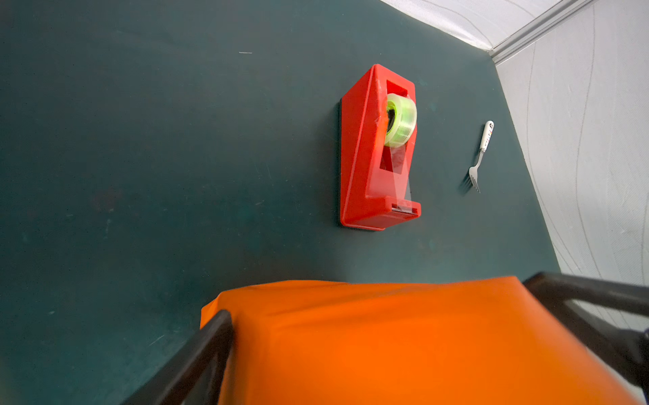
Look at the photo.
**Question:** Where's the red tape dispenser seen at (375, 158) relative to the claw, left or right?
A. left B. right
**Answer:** B. right

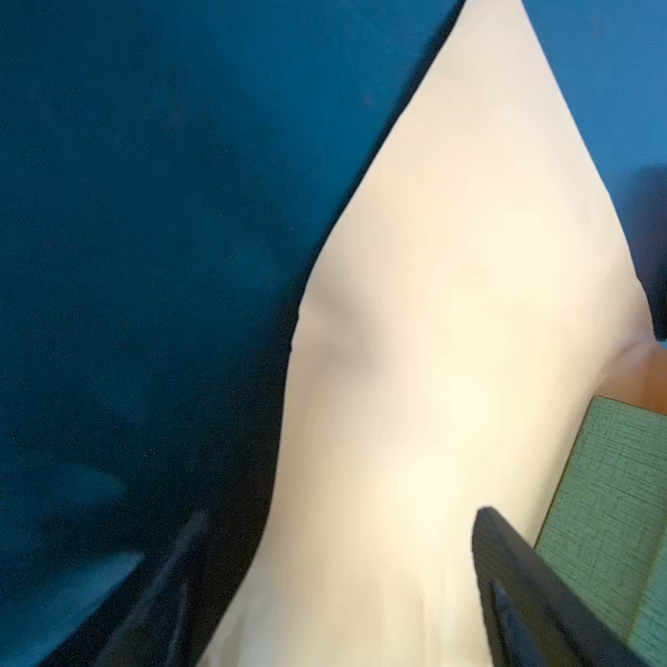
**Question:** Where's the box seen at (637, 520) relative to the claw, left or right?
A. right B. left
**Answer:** A. right

